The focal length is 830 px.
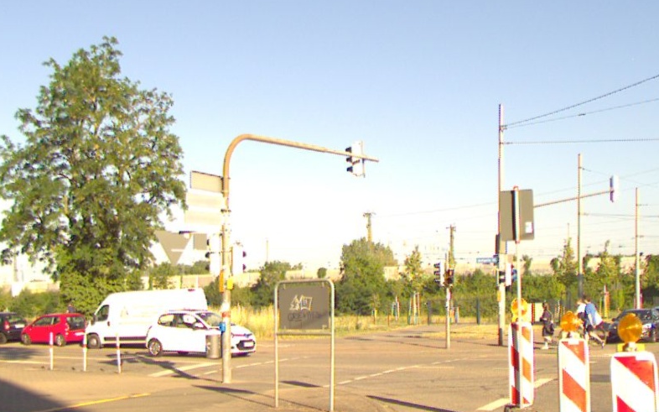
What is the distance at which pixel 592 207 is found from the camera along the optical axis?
53.2 m

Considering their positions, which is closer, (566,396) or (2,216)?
(566,396)

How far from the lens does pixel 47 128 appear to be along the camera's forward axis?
44.0m

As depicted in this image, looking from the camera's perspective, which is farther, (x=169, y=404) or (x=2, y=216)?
(x=2, y=216)

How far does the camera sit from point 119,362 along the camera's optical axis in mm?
23434

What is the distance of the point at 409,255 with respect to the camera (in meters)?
60.9

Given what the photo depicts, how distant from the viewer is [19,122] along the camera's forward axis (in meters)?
43.8

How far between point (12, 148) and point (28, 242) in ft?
17.3

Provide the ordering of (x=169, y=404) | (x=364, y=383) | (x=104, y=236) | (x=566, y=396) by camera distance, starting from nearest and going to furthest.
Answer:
(x=566, y=396) → (x=169, y=404) → (x=364, y=383) → (x=104, y=236)

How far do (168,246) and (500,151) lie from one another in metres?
25.8

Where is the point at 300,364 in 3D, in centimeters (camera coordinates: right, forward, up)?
(-76, 2109, -390)

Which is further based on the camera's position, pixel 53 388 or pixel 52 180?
pixel 52 180

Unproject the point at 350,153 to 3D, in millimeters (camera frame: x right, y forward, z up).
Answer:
(541, 23444, 1365)

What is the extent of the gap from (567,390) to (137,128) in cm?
3814

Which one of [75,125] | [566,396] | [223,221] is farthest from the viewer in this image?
[75,125]

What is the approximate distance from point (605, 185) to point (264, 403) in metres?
22.8

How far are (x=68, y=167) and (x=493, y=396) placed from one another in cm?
3408

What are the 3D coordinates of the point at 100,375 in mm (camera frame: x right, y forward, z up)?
(-5295, 18597, -3746)

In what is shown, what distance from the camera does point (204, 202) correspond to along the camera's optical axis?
17498 mm

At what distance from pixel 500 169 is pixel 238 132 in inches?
946

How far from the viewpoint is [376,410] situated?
11288mm

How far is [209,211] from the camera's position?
17.6m

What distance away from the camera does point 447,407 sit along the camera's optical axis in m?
12.3
